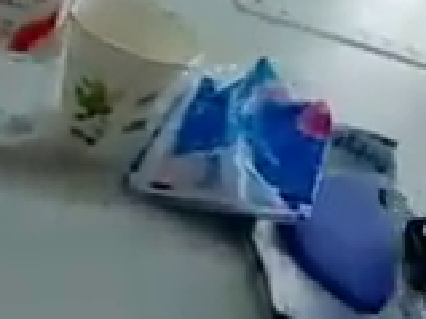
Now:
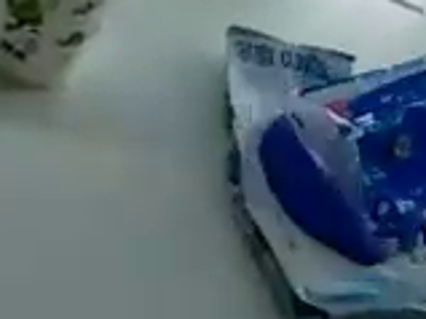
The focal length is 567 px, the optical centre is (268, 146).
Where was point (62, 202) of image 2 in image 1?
[138, 264]
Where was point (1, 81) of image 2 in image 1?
[74, 163]
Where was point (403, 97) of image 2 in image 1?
moved
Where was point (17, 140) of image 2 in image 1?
[93, 214]
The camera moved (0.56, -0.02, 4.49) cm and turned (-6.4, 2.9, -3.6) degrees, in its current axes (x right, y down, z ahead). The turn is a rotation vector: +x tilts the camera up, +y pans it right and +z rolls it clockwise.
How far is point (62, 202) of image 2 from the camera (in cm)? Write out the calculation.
Match in image 1: (138, 264)
Lens distortion: too large to triangulate
Depth by eye: about 22.5 cm
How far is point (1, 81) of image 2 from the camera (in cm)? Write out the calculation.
Match in image 1: (74, 163)
Lens distortion: too large to triangulate
Depth by eye: about 25.2 cm
